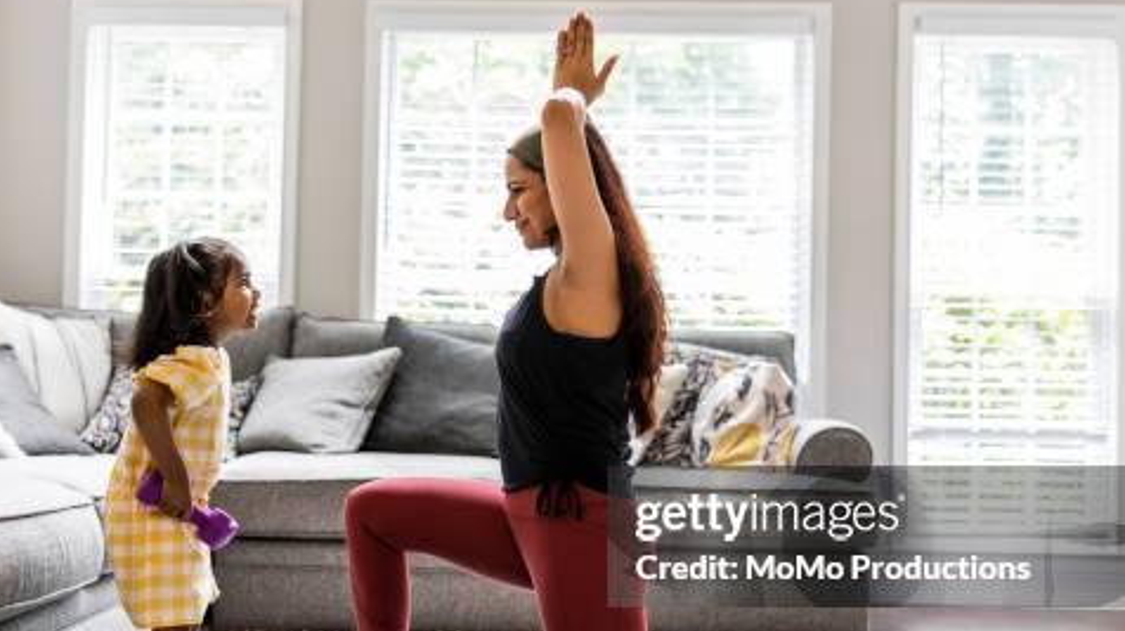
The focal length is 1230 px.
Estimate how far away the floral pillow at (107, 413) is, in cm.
408.2
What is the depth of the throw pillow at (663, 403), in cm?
395.7
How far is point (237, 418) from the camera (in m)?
4.25
